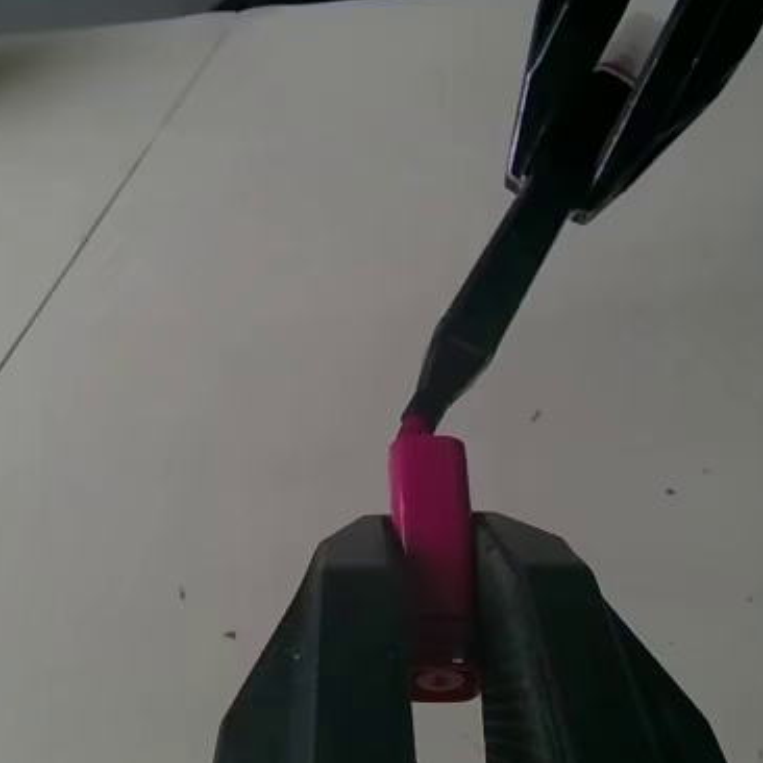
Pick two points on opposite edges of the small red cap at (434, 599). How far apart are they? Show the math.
Physical size: about 3.3 cm
Edges: (426, 427), (439, 702)
Apparent size = sqrt((439 - 426)^2 + (702 - 427)^2) = 275 px
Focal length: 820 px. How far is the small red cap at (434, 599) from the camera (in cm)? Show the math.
Distance from the camera = focal length * physical size / apparent size = 820 * 3.3 / 275 = 9.8 cm
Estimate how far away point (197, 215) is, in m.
0.344
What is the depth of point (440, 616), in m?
0.089
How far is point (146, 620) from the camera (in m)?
0.199
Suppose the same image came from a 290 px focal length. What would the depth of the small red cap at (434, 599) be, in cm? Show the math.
Distance from the camera = focal length * physical size / apparent size = 290 * 3.3 / 275 = 3.5 cm
